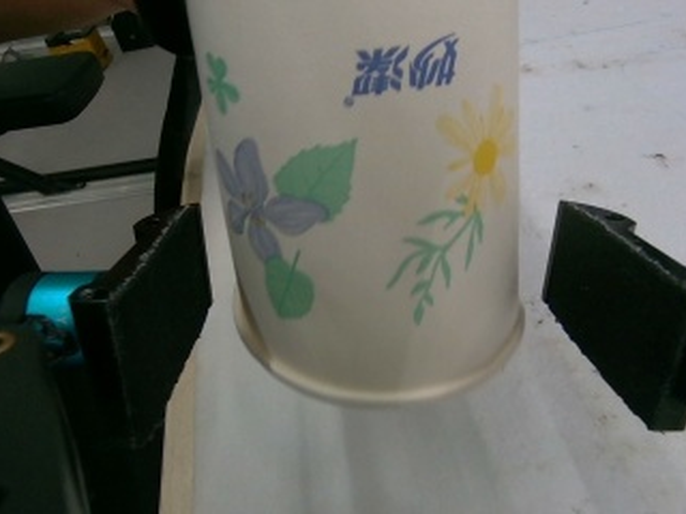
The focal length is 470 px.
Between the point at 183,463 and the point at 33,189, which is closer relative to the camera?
the point at 183,463

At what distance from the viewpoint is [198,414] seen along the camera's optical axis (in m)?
0.180

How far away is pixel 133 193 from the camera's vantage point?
4.354 feet

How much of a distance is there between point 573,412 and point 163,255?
0.150 meters

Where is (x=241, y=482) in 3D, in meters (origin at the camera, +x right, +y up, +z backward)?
(-0.035, -0.078, -0.160)

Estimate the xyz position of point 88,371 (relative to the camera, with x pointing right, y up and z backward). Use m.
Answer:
(-0.039, -0.018, -0.071)

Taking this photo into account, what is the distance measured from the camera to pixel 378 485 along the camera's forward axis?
15.5 centimetres

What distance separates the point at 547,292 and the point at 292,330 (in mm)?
64

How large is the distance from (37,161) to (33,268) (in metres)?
1.249

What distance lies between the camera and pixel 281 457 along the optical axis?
6.50 inches

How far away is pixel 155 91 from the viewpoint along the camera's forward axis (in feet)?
5.633

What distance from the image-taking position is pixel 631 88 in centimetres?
31.3

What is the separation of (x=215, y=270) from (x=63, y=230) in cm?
123.1

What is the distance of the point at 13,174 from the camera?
1.277 metres

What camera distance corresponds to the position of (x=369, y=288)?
0.283 feet

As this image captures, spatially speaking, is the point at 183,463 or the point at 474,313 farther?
the point at 183,463

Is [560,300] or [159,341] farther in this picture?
[560,300]

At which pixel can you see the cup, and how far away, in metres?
(369, 161), 0.077 metres
